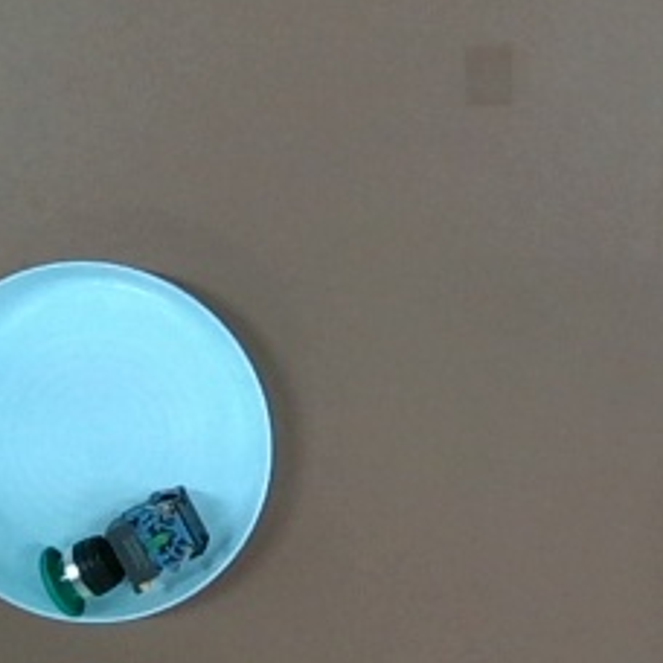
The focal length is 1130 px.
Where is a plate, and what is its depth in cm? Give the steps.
Position in the image: (82, 385)
Opposite edges: (88, 263), (88, 620)
Span in pixels = 620 - 263 = 357 px
True span ≈ 18.2 cm
Depth = focal length × true span / span in pixels = 1130 × 18.2 / 357 = 57.6 cm
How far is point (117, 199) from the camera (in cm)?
56.6
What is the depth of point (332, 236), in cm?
56.7
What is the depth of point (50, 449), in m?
0.580
